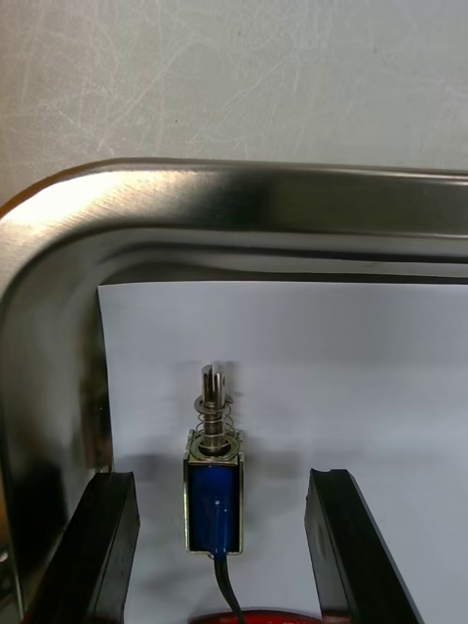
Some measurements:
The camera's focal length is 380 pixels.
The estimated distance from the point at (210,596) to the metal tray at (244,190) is 12.6 centimeters.
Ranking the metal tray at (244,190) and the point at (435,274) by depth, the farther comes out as the point at (435,274).
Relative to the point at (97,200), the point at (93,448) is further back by 3.8 centimeters.
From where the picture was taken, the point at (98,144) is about 8.9 centimeters away.
